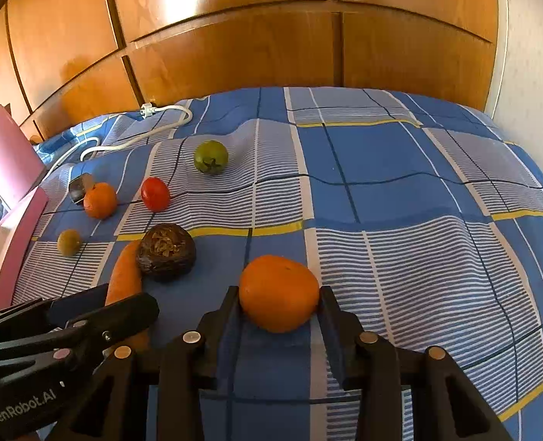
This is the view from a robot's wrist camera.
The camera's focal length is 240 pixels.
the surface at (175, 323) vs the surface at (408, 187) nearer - the surface at (175, 323)
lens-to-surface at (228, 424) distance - 3.1 in
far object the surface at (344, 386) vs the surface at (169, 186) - the surface at (169, 186)
